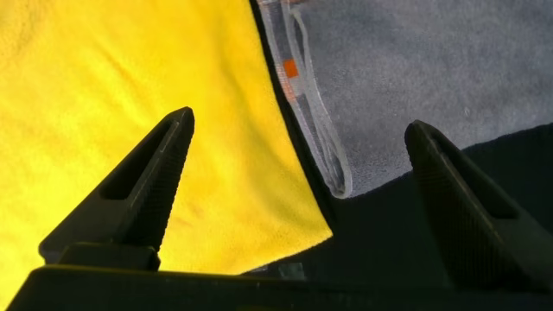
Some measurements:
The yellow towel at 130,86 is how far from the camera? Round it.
21 centimeters.

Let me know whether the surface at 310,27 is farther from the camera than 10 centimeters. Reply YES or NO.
YES.

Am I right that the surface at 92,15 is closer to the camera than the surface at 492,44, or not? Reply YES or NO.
YES.

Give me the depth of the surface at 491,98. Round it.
24 centimeters.

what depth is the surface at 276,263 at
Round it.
23 centimeters.

